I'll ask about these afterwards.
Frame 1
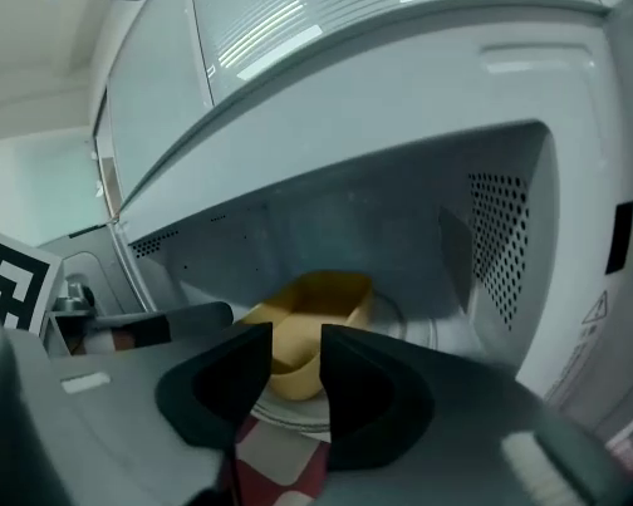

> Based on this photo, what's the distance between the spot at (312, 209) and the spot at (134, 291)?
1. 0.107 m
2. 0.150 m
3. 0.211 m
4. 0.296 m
4
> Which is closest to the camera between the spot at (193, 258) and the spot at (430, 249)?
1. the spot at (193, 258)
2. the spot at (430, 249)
1
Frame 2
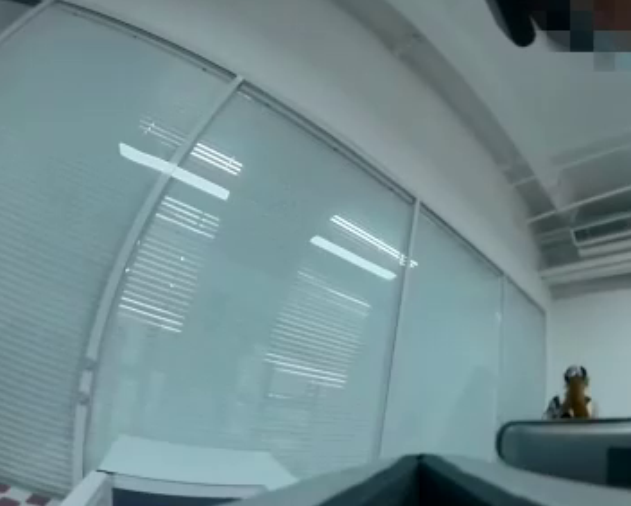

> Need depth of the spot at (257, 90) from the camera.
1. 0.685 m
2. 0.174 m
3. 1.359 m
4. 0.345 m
3
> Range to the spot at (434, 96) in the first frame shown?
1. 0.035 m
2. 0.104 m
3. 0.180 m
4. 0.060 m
1
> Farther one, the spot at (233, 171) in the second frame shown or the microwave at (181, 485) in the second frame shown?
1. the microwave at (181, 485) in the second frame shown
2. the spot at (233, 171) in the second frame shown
2
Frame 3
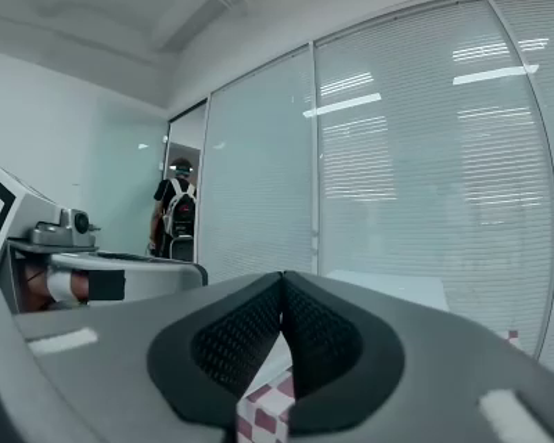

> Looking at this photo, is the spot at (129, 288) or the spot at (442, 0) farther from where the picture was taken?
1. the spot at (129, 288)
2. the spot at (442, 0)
2
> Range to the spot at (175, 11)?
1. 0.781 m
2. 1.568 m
2
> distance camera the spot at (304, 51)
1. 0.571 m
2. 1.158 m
2
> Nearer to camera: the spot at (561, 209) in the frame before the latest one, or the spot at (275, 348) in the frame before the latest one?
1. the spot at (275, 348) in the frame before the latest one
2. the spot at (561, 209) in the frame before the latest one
1
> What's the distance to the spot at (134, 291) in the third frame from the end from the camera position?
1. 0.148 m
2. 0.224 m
1
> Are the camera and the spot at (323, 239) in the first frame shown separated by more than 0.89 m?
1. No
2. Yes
1
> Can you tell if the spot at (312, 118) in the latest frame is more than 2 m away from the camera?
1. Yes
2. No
2
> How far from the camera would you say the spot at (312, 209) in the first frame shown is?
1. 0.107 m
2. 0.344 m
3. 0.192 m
2
